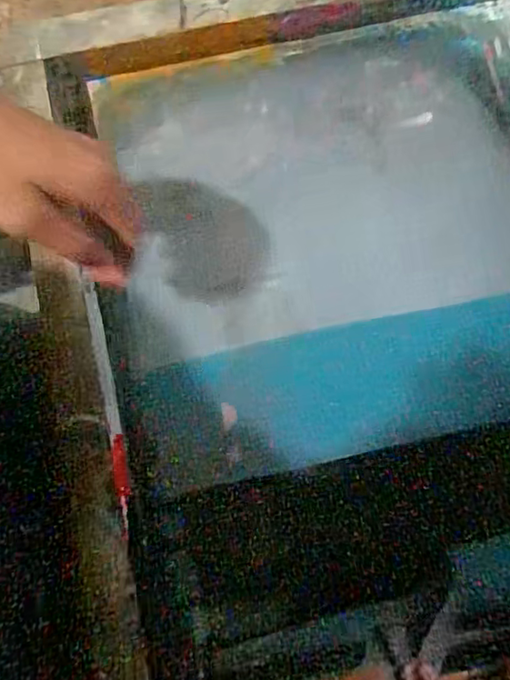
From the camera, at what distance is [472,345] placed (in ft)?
1.495

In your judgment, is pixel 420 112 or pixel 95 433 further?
pixel 420 112

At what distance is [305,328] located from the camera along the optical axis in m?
0.468

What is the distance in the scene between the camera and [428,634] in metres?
0.433

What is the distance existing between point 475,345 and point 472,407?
48 millimetres

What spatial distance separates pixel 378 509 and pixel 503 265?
221 millimetres

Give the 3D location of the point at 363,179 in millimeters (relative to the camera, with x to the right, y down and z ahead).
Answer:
(95, -144, 471)

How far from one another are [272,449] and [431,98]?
1.076 feet

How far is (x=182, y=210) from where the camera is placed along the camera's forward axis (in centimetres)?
46.9

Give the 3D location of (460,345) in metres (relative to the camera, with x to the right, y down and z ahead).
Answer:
(0.168, -0.002, 0.457)

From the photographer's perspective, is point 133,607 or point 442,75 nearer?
point 133,607

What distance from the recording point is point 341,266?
18.41 inches

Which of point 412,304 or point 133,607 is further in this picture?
point 412,304

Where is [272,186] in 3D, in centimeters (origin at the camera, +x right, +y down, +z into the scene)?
(1.7, -13.7, 47.1)

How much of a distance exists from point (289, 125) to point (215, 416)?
0.834 feet

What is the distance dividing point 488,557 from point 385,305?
20.0 cm

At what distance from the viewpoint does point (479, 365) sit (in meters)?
0.454

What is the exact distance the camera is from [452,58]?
1.528 feet

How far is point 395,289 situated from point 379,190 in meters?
0.087

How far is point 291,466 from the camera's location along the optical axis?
1.510 feet

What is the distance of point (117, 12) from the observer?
0.429 metres
